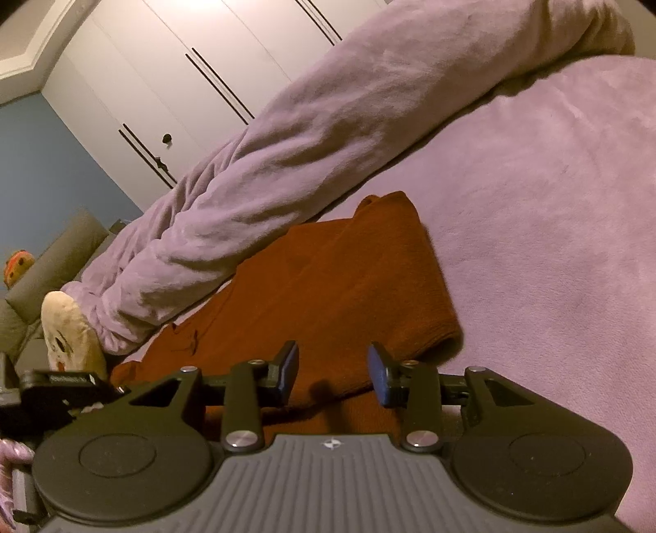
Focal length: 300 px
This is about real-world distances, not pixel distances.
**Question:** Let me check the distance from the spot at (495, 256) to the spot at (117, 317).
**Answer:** Roughly 67.5 centimeters.

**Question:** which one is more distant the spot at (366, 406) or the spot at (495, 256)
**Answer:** The spot at (495, 256).

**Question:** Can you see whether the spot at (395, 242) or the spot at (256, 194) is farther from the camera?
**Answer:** The spot at (256, 194).

